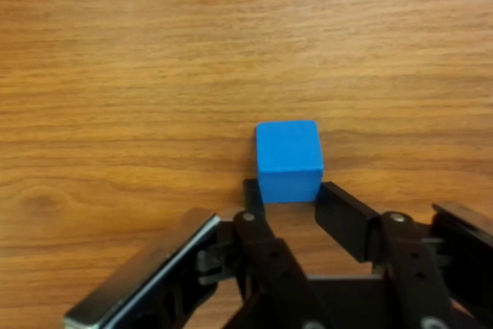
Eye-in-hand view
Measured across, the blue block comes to 3.0 cm.
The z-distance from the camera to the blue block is 15.5 cm.
